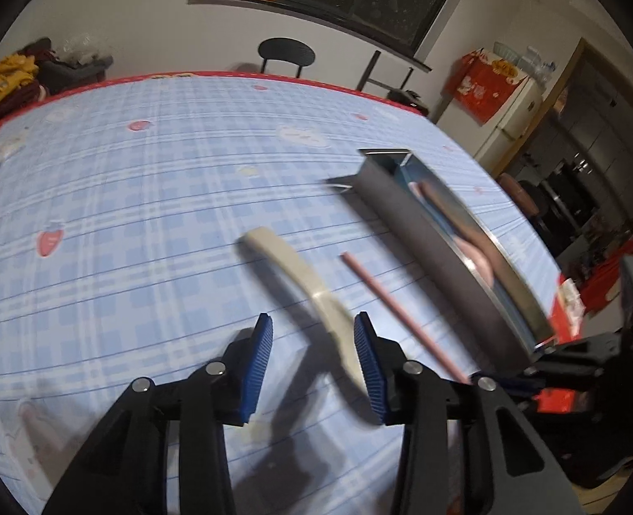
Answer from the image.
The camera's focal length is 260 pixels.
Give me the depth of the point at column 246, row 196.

Depth: 7.3 inches.

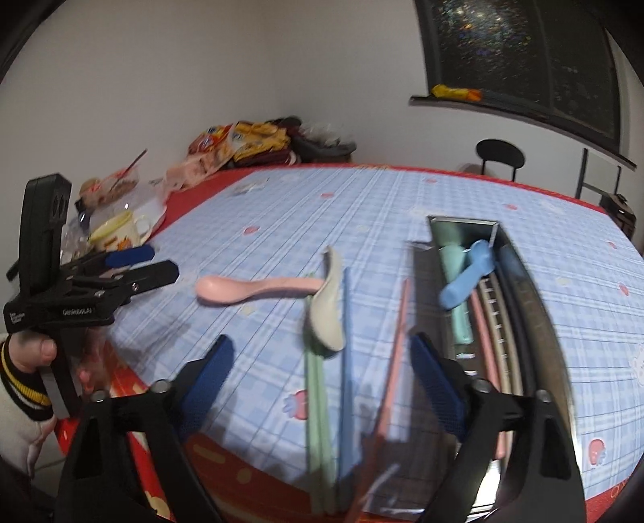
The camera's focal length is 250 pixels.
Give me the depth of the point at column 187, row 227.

Depth: 17.4 inches.

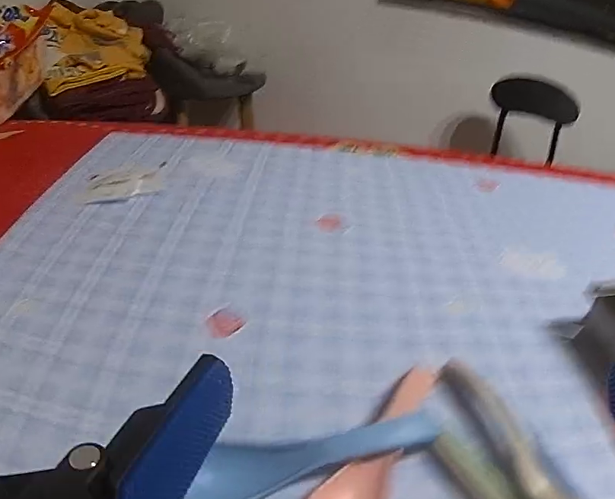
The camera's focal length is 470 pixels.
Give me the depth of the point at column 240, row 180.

Depth: 19.7 inches.

